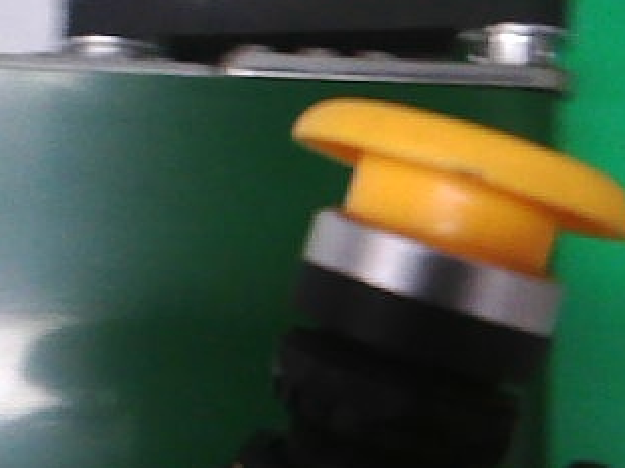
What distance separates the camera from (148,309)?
207mm

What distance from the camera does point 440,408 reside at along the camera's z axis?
96mm

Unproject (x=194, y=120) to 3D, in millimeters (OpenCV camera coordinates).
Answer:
(-25, -24, 213)

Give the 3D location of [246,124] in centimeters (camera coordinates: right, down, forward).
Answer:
(-1.4, -2.4, 21.5)

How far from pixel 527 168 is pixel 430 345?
0.020 metres

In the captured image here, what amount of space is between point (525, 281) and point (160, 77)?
132 mm

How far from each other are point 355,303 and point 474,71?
0.455 feet

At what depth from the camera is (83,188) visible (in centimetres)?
20.8

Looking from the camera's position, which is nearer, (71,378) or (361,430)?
(361,430)

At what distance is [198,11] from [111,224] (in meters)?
0.055

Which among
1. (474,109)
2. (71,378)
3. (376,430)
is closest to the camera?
(376,430)

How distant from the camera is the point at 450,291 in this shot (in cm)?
9.7

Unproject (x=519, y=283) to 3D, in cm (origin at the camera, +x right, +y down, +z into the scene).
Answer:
(2.1, 0.5, 9.9)

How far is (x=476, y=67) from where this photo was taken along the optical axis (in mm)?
227

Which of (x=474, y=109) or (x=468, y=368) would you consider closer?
(x=468, y=368)

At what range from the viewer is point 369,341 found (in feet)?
0.323

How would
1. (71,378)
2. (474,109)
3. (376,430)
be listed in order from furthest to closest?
(474,109) > (71,378) > (376,430)

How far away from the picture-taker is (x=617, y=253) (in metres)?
0.301

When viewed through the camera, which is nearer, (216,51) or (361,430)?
(361,430)

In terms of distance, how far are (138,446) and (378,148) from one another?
12.1cm

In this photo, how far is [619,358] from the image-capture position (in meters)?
0.296

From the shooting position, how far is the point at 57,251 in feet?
0.675

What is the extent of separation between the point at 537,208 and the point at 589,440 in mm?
208
